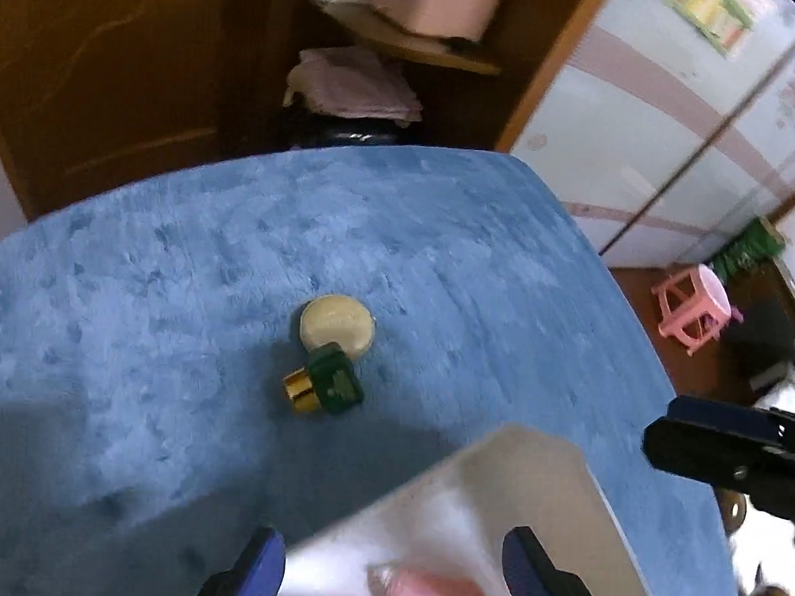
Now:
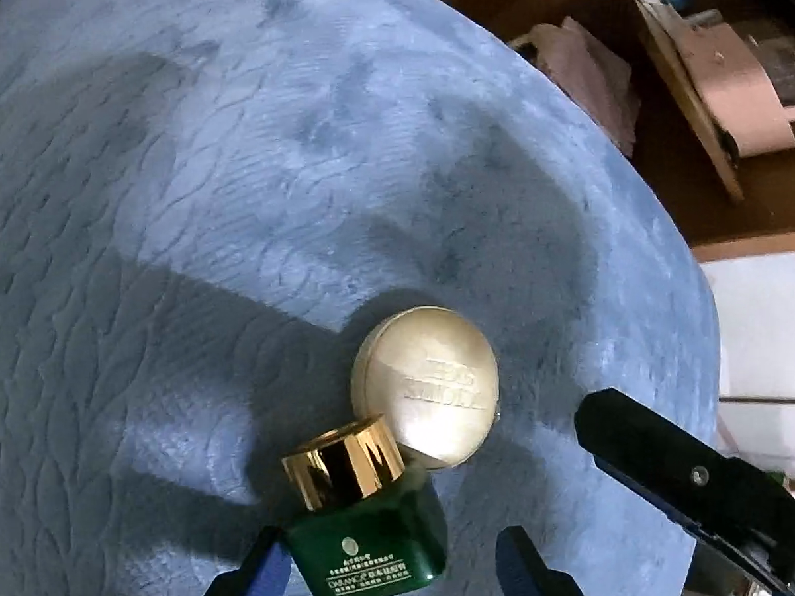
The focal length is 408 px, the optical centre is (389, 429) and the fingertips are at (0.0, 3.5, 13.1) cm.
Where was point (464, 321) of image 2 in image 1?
[335, 296]
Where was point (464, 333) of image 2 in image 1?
[338, 301]
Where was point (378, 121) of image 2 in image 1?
[245, 252]
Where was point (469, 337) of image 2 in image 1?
[341, 301]
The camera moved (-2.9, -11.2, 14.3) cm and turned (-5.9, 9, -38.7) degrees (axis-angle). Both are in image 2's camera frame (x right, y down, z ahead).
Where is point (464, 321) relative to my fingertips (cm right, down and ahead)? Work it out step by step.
Same point in image 1: (335, 296)
Lens distortion: too large to triangulate
Estimated depth ~ 13.4 cm
Right of the camera ~ 2.5 cm
Down from the camera ~ -3.7 cm
From the fingertips = (right, down, depth) - fingertips = (2.5, -3.7, 13.4) - (0.0, 3.5, 13.1) = (2.5, -7.2, 0.3) cm
Would closing now pinch that exact spot? no
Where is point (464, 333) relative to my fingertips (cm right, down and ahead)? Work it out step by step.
Same point in image 1: (338, 301)
Lens distortion: too large to triangulate
Estimated depth ~ 13.3 cm
Right of the camera = (x - centre x) * depth / focal length = (464 - 389) * 13.3 / 408 = 2.4 cm
Down from the camera = (y - centre y) * depth / focal length = (333 - 429) * 13.3 / 408 = -3.1 cm
From the fingertips = (right, down, depth) - fingertips = (2.4, -3.1, 13.3) - (0.0, 3.5, 13.1) = (2.4, -6.6, 0.2) cm
Would closing now pinch that exact spot? no
